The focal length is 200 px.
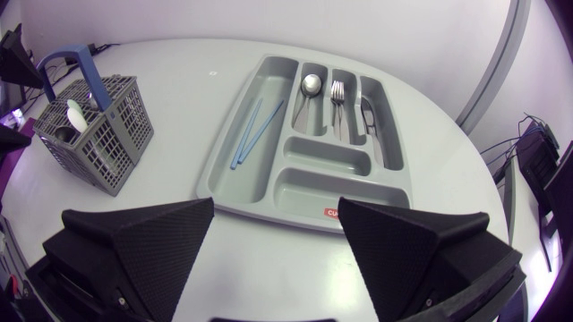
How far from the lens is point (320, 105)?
0.390 m

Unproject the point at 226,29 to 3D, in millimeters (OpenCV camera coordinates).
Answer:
(-189, -441, 625)

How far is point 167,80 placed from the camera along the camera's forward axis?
0.437 m

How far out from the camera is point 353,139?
341 mm

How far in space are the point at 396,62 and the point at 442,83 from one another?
0.788 ft

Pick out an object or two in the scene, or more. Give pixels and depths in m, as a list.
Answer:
- spoon (307, 89): 0.416 m
- grey drawer organizer (327, 160): 0.298 m
- fork (337, 98): 0.414 m

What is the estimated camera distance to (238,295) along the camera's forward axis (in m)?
0.180

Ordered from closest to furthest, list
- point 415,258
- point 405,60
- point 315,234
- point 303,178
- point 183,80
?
point 415,258 < point 315,234 < point 303,178 < point 183,80 < point 405,60

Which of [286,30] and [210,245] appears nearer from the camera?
[210,245]

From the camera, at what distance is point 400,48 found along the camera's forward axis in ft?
1.819

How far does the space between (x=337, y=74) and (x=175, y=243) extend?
45.2 cm

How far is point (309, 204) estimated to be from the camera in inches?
10.27

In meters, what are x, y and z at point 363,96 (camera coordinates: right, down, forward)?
(0.202, -0.130, 0.444)

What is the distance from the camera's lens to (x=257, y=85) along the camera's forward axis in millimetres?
390

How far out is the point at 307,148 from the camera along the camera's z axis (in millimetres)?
290

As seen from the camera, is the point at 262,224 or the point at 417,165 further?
the point at 417,165

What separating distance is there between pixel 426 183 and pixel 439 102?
604mm

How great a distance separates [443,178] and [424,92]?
510 mm
